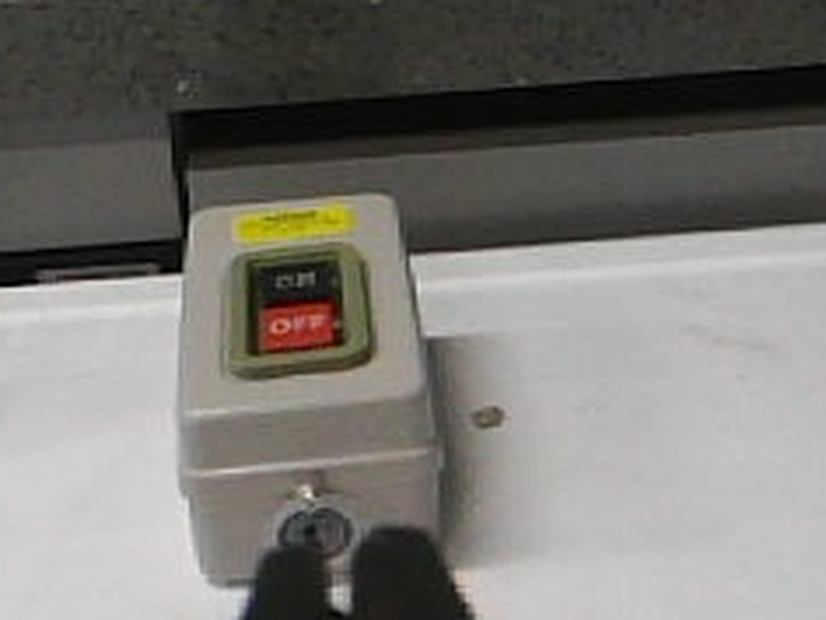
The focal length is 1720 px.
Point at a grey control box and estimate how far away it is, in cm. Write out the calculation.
Position in the image: (309, 411)
Edge pixels: (179, 399), (430, 376)
Size in pixels = sqrt((430 - 179)**2 + (399 - 376)**2) = 252 px
Actual size ~ 5.6 cm
Depth = focal length * actual size / size in pixels = 1720 * 5.6 / 252 = 38.2 cm
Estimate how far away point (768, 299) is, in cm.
49.5
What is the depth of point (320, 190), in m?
0.54
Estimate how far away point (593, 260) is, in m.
0.52
